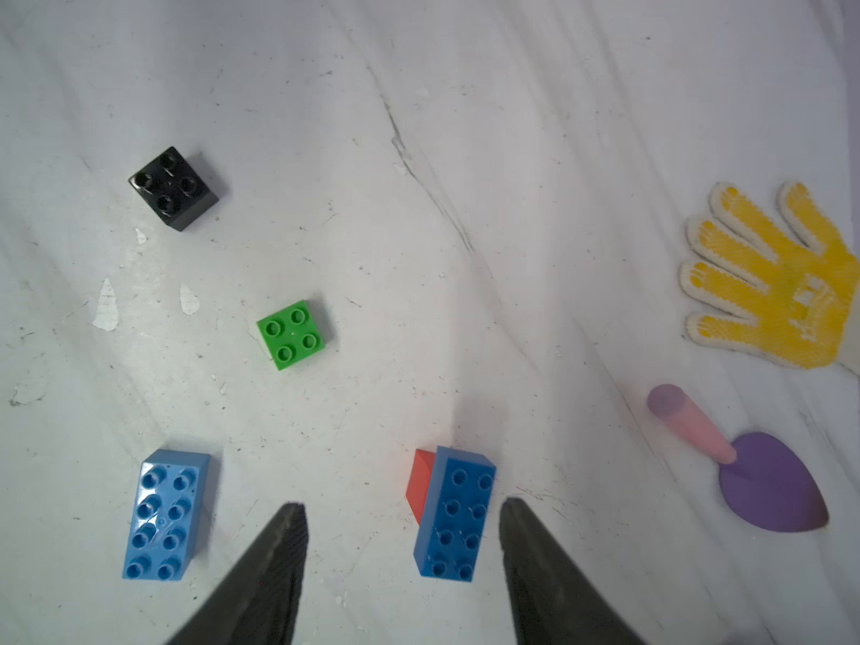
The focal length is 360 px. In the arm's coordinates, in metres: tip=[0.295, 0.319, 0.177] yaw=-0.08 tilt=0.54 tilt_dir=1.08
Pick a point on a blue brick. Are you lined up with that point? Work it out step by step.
Blue brick: pixel (455, 513)
Where the gripper would land: (348, 399)
Gap right in the picture ≈ 0.055 m
Gap up in the picture ≈ -0.050 m
Picture right, in the arm's axes = (cos(yaw), sin(yaw)) = (cos(-0.08), sin(-0.08)) = (0.997, -0.080)
Picture up, in the arm's axes = (-sin(yaw), cos(yaw)) = (0.080, 0.997)
Move = gap right * picture right + gap up * picture up = 0.055 * (0.997, -0.080) + (-0.050) * (0.080, 0.997) = (0.051, -0.054) m
Target = tip + move = (0.295, 0.319) + (0.051, -0.054) = (0.346, 0.265) m
Length of the move = sqrt(0.051^2 + (-0.054)^2) = 0.074 m
Lined up (within 0.02 m)? 0.074 >= 0.02, so no
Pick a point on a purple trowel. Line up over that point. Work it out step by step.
Purple trowel: pixel (762, 474)
Where the gripper would land: (348, 399)
Gap right in the picture ≈ 0.354 m
Gap up in the picture ≈ -0.069 m
Picture right, in the arm's axes = (cos(yaw), sin(yaw)) = (cos(-0.08), sin(-0.08)) = (0.997, -0.080)
Picture up, in the arm's axes = (-sin(yaw), cos(yaw)) = (0.080, 0.997)
Move = gap right * picture right + gap up * picture up = 0.354 * (0.997, -0.080) + (-0.069) * (0.080, 0.997) = (0.347, -0.097) m
Target = tip + move = (0.295, 0.319) + (0.347, -0.097) = (0.642, 0.222) m
Length of the move = sqrt(0.347^2 + (-0.097)^2) = 0.360 m
Lined up before moving (within 0.02 m)? 0.360 >= 0.02, so no
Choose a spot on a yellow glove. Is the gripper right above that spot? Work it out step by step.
Yellow glove: pixel (785, 284)
Where the gripper would land: (348, 399)
Gap right in the picture ≈ 0.376 m
Gap up in the picture ≈ 0.085 m
Picture right, in the arm's axes = (cos(yaw), sin(yaw)) = (cos(-0.08), sin(-0.08)) = (0.997, -0.080)
Picture up, in the arm's axes = (-sin(yaw), cos(yaw)) = (0.080, 0.997)
Move = gap right * picture right + gap up * picture up = 0.376 * (0.997, -0.080) + 0.085 * (0.080, 0.997) = (0.382, 0.055) m
Target = tip + move = (0.295, 0.319) + (0.382, 0.055) = (0.677, 0.374) m
Length of the move = sqrt(0.382^2 + 0.055^2) = 0.386 m
Lined up (within 0.02 m)? 0.386 >= 0.02, so no
